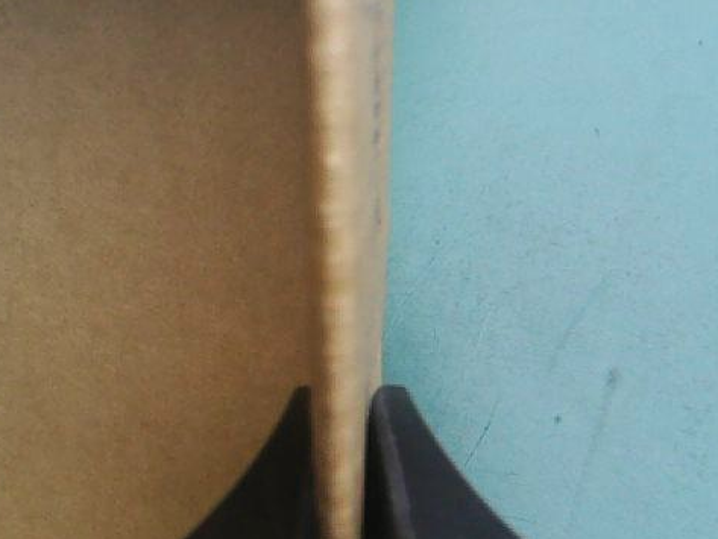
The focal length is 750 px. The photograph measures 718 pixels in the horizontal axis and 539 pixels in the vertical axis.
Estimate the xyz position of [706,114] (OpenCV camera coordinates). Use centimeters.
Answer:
(20.5, -9.2, 44.8)

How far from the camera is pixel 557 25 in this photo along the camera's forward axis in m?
0.471

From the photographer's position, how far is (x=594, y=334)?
0.416 meters

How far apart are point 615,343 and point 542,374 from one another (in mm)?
43

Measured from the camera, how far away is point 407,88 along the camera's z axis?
0.465 meters

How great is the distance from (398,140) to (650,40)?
16.7cm

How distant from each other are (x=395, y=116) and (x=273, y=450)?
1.258ft

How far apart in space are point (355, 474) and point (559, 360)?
1.107 feet

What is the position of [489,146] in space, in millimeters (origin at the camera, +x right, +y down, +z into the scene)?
(79, -74, 451)

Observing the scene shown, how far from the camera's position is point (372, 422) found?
0.345 ft

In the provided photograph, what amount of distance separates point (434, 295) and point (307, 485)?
34.3 centimetres

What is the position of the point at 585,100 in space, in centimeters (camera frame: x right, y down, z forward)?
(13.7, -10.2, 45.5)

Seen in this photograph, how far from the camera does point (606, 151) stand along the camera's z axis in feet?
1.462

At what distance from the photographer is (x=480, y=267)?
431 millimetres

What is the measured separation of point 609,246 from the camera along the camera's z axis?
430mm

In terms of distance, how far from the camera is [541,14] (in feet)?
1.555

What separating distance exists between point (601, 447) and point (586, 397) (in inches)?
1.03

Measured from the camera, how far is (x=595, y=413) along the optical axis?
405 millimetres
